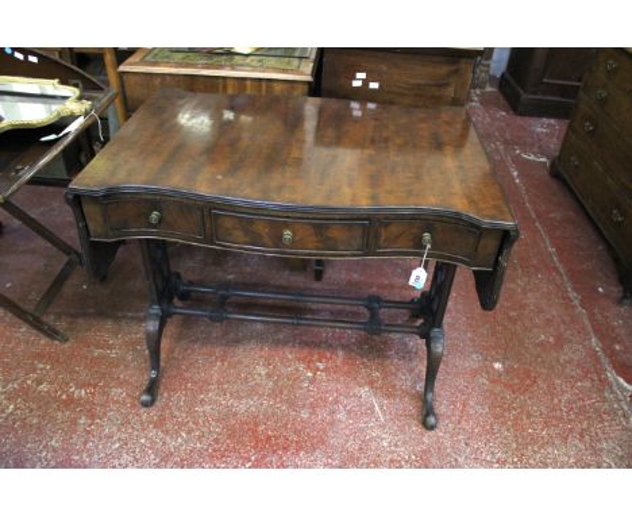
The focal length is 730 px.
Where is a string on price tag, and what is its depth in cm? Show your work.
Location: (419, 273)
Endpoints: (416, 288), (428, 243)
Apparent span = sqrt((428 - 416)^2 + (288 - 243)^2) = 47 px
Physical span ≈ 10.7 cm
Depth = focal length * physical span / apparent span = 730 * 10.7 / 47 = 166.2 cm
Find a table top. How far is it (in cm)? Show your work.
Location: (301, 154)
Endpoints: (107, 146), (492, 170)
Apparent span = sqrt((492 - 107)^2 + (170 - 146)^2) = 386 px
Physical span ≈ 92.8 cm
Depth = focal length * physical span / apparent span = 730 * 92.8 / 386 = 175.5 cm
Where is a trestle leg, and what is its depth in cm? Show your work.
Location: (435, 335)
Endpoints: (426, 428), (443, 262)
Apparent span = sqrt((443 - 426)^2 + (428 - 262)^2) = 167 px
Physical span ≈ 45.1 cm
Depth = focal length * physical span / apparent span = 730 * 45.1 / 167 = 197.1 cm
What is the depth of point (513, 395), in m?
2.108
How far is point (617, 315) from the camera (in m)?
2.426
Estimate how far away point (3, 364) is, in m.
2.115
